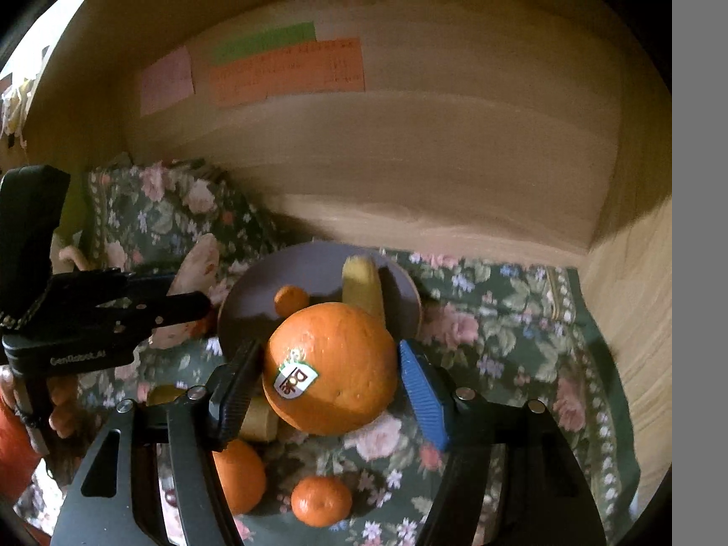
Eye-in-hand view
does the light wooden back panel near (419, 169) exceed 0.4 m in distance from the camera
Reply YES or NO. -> NO.
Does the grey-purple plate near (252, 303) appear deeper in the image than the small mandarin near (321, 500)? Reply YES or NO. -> YES.
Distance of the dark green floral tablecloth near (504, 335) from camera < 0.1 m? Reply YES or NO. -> NO.
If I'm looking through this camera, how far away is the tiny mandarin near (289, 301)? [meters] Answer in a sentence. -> The range from the camera to the tiny mandarin near (289, 301) is 0.234 m.
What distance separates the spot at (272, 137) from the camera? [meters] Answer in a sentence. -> Seen from the camera, the spot at (272, 137) lies at a depth of 0.284 m.
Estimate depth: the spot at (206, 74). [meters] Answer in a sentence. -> The distance from the camera to the spot at (206, 74) is 0.236 m.
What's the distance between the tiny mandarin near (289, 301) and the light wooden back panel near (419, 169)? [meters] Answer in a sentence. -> The direct distance between the tiny mandarin near (289, 301) and the light wooden back panel near (419, 169) works out to 0.197 m.
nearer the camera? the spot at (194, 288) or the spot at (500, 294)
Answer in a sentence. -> When the spot at (194, 288) and the spot at (500, 294) are compared by distance to the camera, the closer is the spot at (194, 288).
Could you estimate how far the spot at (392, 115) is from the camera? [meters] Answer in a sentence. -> In this image, the depth of the spot at (392, 115) is roughly 0.226 m.
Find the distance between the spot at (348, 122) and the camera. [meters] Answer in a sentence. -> The distance from the camera to the spot at (348, 122) is 0.245 m.
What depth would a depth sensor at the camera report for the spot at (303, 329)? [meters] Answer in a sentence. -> The spot at (303, 329) sits 0.102 m from the camera.
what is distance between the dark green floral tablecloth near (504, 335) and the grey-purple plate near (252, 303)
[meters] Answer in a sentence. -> The Euclidean distance from the dark green floral tablecloth near (504, 335) to the grey-purple plate near (252, 303) measures 0.259 m.
